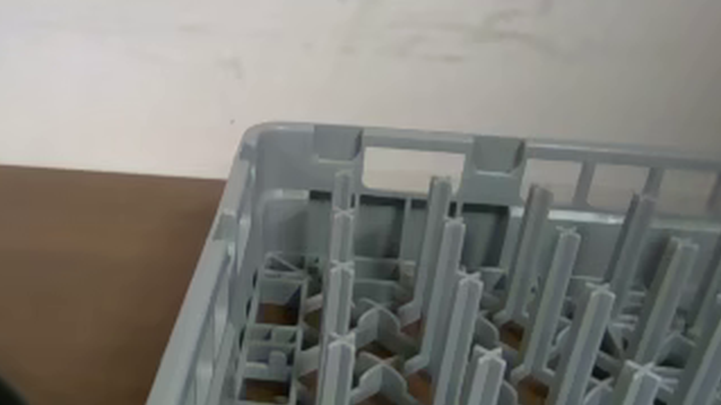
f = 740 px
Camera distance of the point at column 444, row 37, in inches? Approximately 23.3 inches
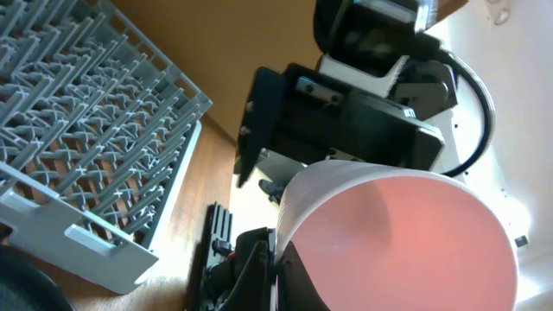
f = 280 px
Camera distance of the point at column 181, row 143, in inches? Approximately 25.4 inches
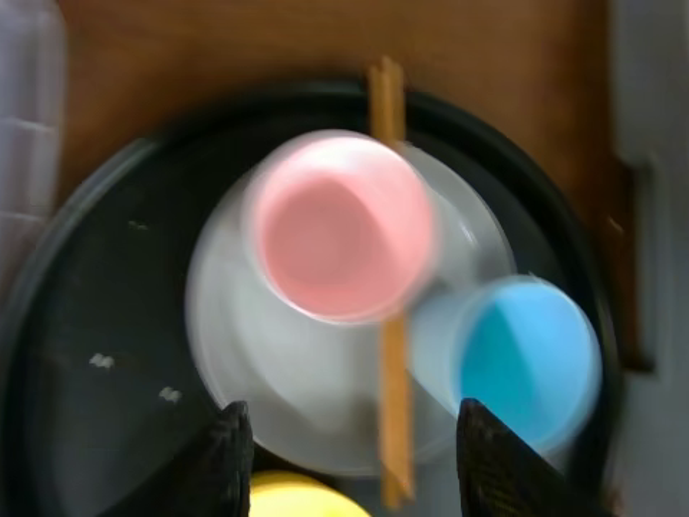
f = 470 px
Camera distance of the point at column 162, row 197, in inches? Approximately 10.2 inches
